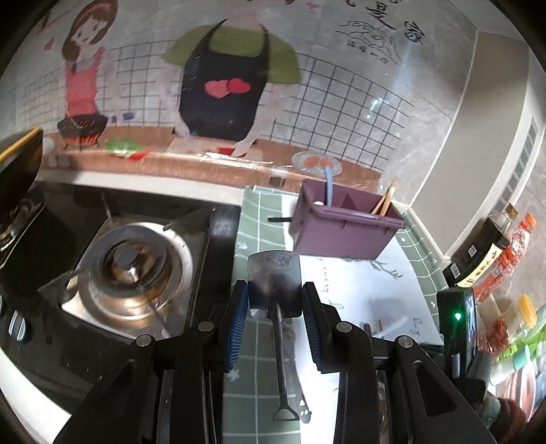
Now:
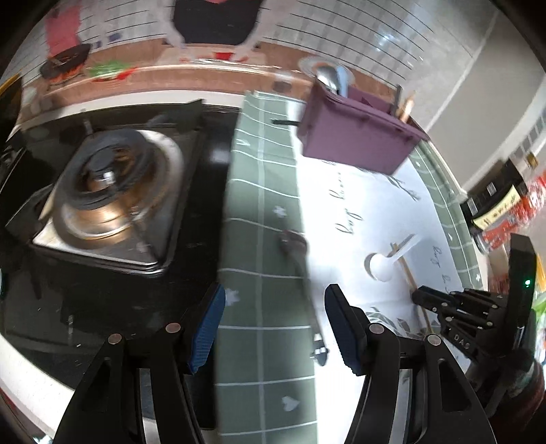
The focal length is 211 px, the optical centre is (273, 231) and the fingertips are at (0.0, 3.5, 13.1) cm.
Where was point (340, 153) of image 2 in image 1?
[326, 249]
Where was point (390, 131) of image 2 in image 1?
[370, 226]
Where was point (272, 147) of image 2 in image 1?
[268, 248]
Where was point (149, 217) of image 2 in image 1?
[167, 309]
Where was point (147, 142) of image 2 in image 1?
[162, 240]
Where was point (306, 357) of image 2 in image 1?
[293, 417]
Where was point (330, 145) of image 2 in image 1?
[317, 244]
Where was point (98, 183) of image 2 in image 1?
[121, 271]
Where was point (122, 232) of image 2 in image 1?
[145, 318]
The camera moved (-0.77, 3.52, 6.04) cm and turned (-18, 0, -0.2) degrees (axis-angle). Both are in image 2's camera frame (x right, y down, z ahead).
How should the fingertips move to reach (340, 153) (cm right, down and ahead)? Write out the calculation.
In image 1: (326, 249)
Lens distortion: too large to triangulate
Depth by eye: about 28.0 cm
Right of the camera: about 9.7 cm
Down from the camera: about -11.2 cm
Offset = (right, down, depth) - fingertips = (9.7, -11.2, 28.0) - (0.0, 3.5, 13.1) = (9.7, -14.7, 14.9) cm
If I closed now, would that point be between the fingertips? no
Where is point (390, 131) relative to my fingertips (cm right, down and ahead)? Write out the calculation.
In image 1: (370, 226)
Lens distortion: too large to triangulate
Depth by eye: about 23.8 cm
Right of the camera: about 16.4 cm
Down from the camera: about -14.0 cm
Offset = (right, down, depth) - fingertips = (16.4, -14.0, 23.8) - (0.0, 3.5, 13.1) = (16.4, -17.5, 10.7) cm
If I closed now, would that point be between the fingertips? no
